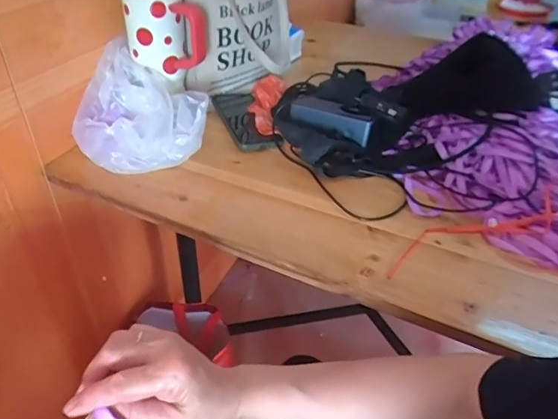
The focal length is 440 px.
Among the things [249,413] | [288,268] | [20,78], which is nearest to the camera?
[249,413]

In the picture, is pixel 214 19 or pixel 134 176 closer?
pixel 134 176

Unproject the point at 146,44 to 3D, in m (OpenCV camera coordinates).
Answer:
(-0.195, -0.243, 0.634)

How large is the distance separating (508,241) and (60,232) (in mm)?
644

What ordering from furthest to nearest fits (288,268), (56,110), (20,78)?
(56,110), (20,78), (288,268)

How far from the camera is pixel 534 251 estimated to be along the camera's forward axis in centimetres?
52.5

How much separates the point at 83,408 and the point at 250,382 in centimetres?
13.2

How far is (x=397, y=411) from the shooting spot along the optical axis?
1.286 ft

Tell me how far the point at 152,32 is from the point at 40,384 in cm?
62.0

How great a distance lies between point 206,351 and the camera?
3.339 ft

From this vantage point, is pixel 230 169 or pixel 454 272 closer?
pixel 454 272

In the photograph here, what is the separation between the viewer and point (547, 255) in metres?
0.523

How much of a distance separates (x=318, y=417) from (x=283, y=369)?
4.8cm

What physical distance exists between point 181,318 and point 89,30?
0.633 meters

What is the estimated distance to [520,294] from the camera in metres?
0.481

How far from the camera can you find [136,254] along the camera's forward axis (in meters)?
0.935

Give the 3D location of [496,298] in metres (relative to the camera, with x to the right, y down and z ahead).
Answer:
(0.225, 0.092, 0.478)

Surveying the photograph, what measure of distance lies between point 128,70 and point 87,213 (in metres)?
0.252

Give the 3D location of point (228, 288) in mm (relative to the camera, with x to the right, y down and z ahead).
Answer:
(-152, 236, 1322)

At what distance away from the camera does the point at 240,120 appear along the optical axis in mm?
848

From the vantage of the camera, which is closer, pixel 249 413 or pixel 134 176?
pixel 249 413

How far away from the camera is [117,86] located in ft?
2.114

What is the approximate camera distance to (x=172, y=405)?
34.6 cm
